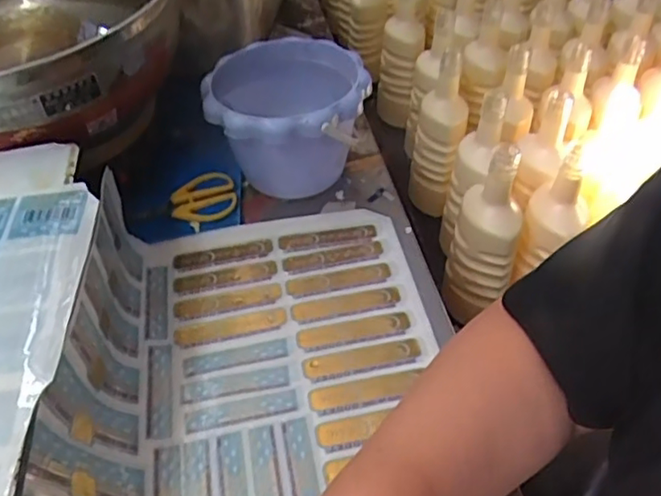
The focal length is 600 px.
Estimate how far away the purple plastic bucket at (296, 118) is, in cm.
61.5
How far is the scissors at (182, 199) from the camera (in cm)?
60.4
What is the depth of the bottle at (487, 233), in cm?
74.1
